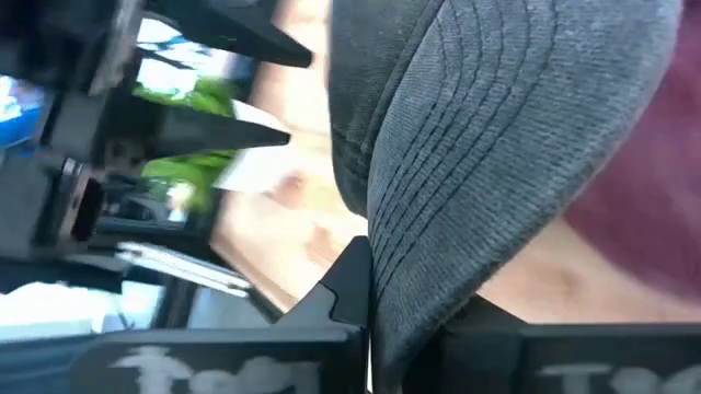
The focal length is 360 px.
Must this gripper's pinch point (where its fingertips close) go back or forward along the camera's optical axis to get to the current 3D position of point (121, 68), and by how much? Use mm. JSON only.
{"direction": "forward", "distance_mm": 26}

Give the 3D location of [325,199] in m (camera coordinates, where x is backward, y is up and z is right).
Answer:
(-0.338, -0.002, -0.022)

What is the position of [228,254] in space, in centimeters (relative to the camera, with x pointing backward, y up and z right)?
(-45.2, -7.2, -15.4)

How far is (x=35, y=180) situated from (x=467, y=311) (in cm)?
16.8

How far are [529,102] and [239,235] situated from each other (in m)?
0.415

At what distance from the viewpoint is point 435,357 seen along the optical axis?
62mm

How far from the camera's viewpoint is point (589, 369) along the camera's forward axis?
0.117ft

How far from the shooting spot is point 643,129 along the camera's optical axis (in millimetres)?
169

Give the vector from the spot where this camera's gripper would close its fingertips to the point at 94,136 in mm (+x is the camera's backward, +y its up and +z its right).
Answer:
(-21, 41, -105)

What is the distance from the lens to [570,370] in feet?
0.117

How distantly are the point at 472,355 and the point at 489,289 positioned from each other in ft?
0.621

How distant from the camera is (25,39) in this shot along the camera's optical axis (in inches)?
4.98

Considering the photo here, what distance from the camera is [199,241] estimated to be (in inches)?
18.36

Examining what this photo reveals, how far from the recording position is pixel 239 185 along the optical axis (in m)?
0.361

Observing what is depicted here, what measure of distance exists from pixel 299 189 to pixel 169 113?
233mm

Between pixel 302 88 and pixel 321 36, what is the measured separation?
0.057 meters

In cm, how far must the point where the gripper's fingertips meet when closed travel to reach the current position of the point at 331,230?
22.0

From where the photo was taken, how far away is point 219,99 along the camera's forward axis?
32.0cm

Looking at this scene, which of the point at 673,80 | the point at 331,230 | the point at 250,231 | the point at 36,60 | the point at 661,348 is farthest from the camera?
the point at 250,231

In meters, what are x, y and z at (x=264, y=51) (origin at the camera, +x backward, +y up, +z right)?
(-0.156, 0.064, -0.037)

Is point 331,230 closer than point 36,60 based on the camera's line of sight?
No

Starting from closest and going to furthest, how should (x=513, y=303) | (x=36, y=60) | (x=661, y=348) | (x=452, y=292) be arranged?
1. (x=661, y=348)
2. (x=452, y=292)
3. (x=36, y=60)
4. (x=513, y=303)

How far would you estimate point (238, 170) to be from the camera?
0.342m

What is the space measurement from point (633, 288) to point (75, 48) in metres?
0.264

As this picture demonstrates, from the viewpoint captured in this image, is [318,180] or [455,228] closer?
[455,228]

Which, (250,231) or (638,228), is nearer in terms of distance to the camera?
(638,228)

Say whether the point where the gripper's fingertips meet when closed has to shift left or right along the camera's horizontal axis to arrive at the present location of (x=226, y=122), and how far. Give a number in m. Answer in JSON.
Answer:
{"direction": "left", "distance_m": 0.061}
